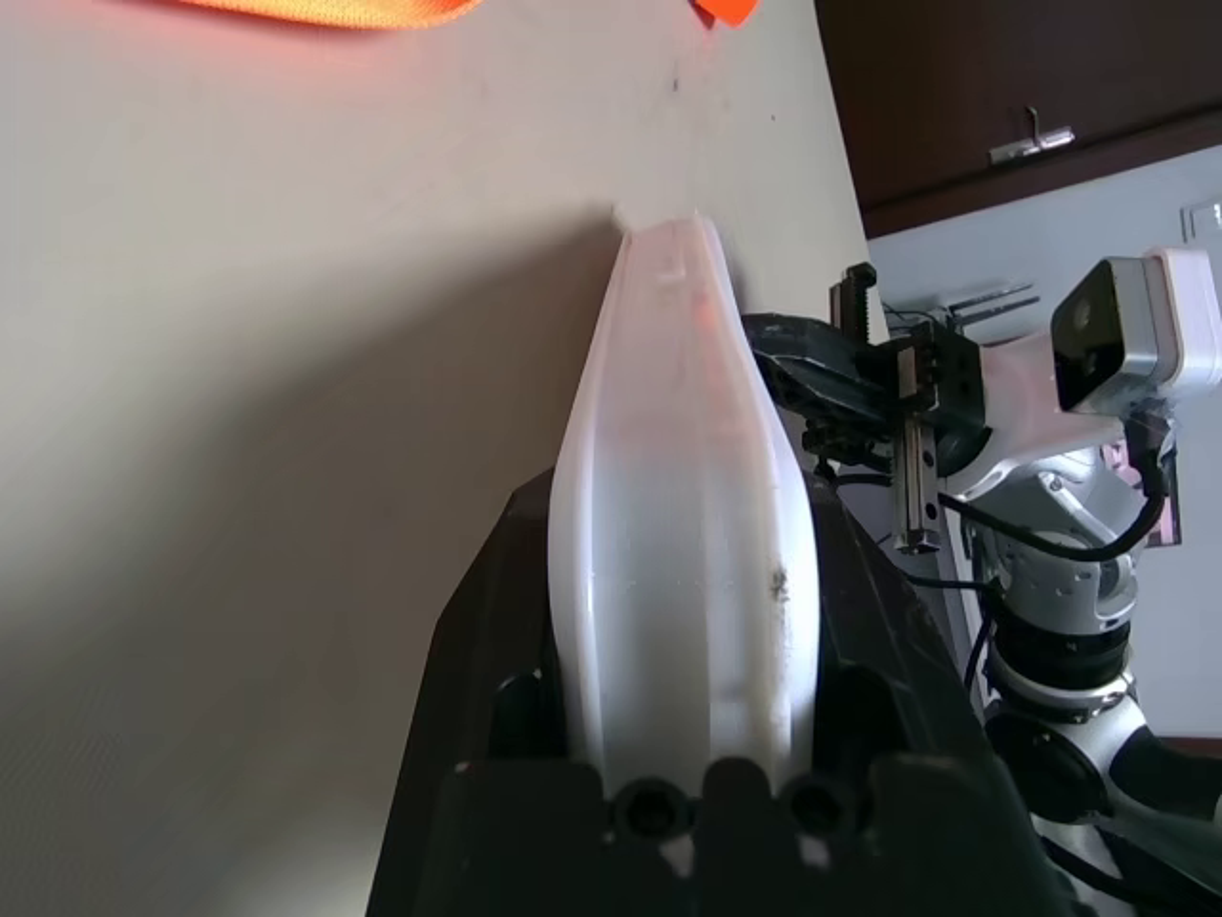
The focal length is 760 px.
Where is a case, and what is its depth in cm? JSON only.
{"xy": [686, 478], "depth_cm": 8.3}
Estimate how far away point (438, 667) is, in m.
0.079
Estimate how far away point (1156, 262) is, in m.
0.243
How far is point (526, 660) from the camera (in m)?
0.077
